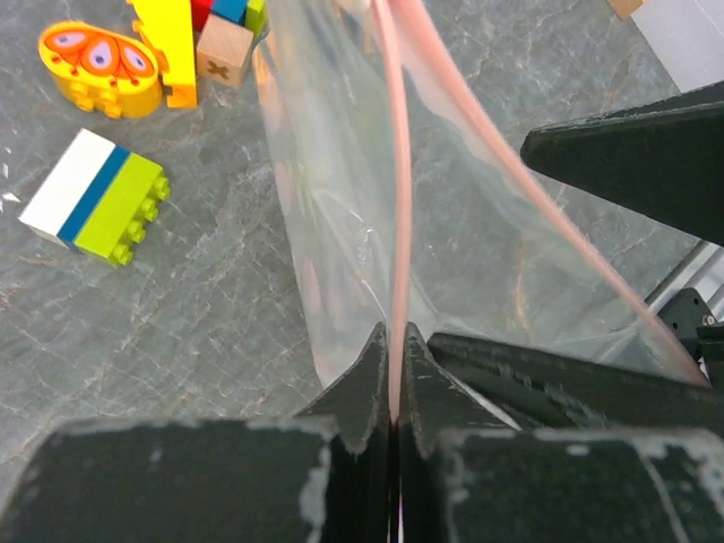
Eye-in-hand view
Query: For this image, determine the depth of the spot at (700, 293).
a: 45.0 cm
b: 28.2 cm
Result: a
Query: How much farther away does the spot at (540, 98) sit than the spot at (68, 333)?
a: 14.3 cm
b: 28.0 cm
c: 107.6 cm
d: 54.9 cm
Result: a
Query: how far away is the spot at (560, 473) from the camera in this shot
a: 1.8 cm
b: 1.0 cm
c: 5.3 cm
d: 3.1 cm
Result: d
Query: The spot at (214, 277) and the spot at (668, 239): which one is nearer to the camera?
a: the spot at (214, 277)
b: the spot at (668, 239)
Result: a
Query: Give the depth of the spot at (482, 310) relative to the camera.
a: 68.3 cm
b: 38.4 cm
Result: b
